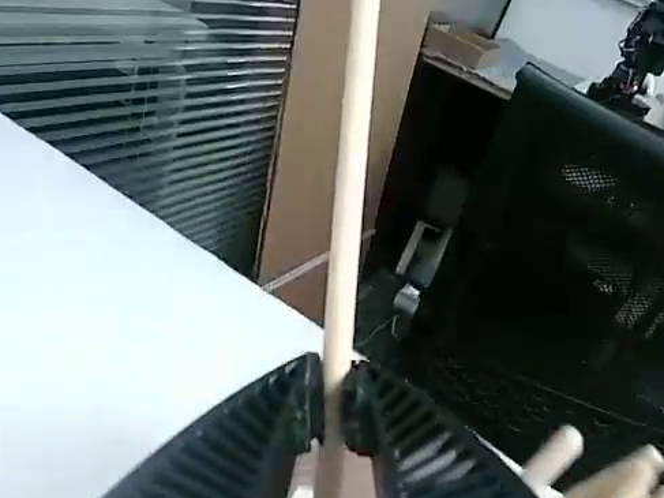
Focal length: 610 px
Point (113, 168) lies at roughly 35.7 inches from the camera.
Point (625, 411) sits 21.8 inches from the camera.
The camera depth at point (450, 479) is 3.7 inches.
As far as I can tell, point (521, 168) is 19.0 inches from the camera.
In terms of distance to the camera, between point (239, 483) and point (116, 115) the larger belongs to point (116, 115).
Between point (450, 479) and point (239, 483), the distance is 1.3 inches.
